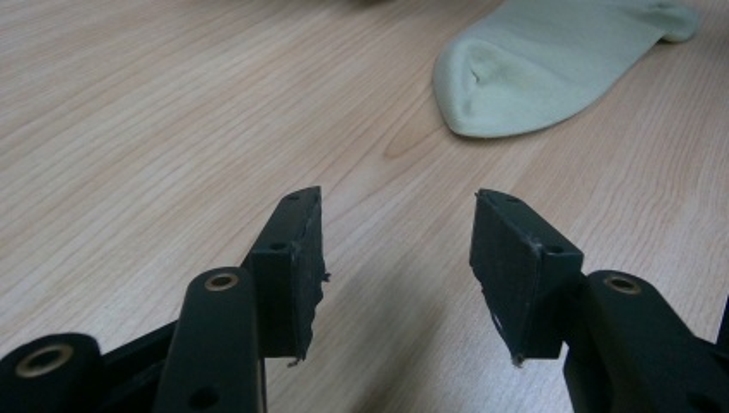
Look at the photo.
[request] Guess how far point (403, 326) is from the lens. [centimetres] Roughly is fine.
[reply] The camera is 12 cm from point (403, 326).
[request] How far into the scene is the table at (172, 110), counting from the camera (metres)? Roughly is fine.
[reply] The table at (172, 110) sits about 0.16 m away.
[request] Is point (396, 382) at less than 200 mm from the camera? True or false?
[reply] true
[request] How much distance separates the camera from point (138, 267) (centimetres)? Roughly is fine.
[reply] About 12 cm.
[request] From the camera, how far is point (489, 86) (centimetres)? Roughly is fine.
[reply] About 18 cm from the camera.
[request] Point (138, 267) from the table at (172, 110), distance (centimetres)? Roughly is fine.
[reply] Approximately 7 cm.
